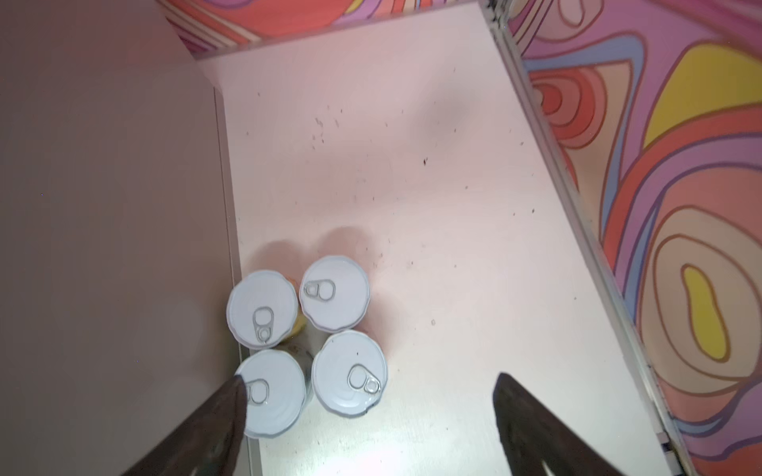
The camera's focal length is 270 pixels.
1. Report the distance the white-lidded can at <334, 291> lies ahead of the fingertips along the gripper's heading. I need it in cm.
16.6cm.
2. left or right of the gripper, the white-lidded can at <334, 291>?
Left.
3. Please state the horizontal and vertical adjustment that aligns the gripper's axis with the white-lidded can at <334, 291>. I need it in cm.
2.9cm left and 8.8cm down.
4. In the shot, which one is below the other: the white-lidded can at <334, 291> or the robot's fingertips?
The robot's fingertips.
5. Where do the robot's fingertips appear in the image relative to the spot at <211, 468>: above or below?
Above.
